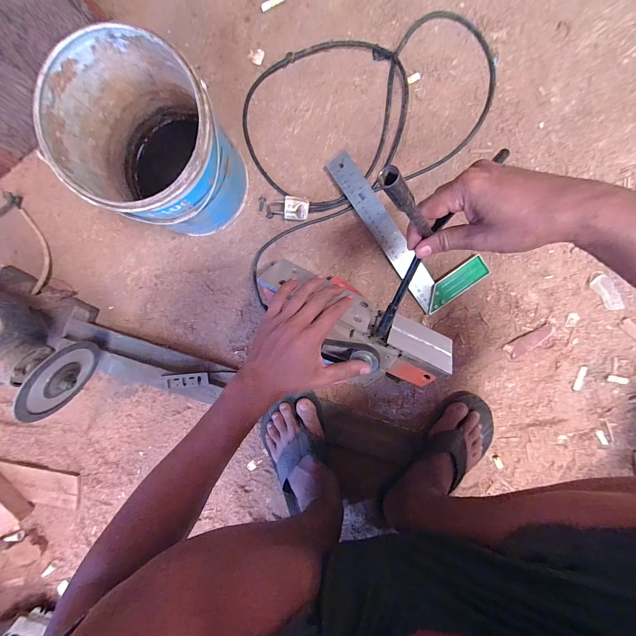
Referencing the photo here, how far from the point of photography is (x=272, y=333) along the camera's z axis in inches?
13.12

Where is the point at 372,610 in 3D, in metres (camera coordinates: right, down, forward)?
(0.053, 0.283, 0.280)

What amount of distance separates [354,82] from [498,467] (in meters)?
0.725

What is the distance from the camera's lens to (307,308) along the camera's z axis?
34.1 cm

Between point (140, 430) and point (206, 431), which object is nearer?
point (206, 431)

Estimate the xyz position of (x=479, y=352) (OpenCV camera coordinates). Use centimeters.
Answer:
(28.7, 6.1, 51.3)

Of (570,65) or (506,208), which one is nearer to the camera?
(506,208)

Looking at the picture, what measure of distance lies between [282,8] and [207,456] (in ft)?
2.208

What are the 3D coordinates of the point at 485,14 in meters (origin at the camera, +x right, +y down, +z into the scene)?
(0.270, -0.490, 0.466)

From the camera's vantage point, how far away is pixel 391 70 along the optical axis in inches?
18.45

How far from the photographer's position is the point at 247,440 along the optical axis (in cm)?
54.1

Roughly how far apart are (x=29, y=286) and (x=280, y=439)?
0.500 metres

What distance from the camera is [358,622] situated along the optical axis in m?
0.261

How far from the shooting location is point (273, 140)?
0.486 meters

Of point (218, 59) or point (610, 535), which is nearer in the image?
point (610, 535)

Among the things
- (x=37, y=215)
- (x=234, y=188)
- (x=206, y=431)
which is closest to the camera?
(x=206, y=431)

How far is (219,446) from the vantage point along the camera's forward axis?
0.999 ft

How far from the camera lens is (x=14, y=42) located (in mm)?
372

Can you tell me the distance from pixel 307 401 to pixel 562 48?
71.0 cm

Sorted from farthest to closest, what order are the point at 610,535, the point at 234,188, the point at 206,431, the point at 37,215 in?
the point at 37,215 > the point at 234,188 > the point at 206,431 > the point at 610,535

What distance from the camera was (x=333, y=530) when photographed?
1.439 ft

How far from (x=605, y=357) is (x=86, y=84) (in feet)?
2.896
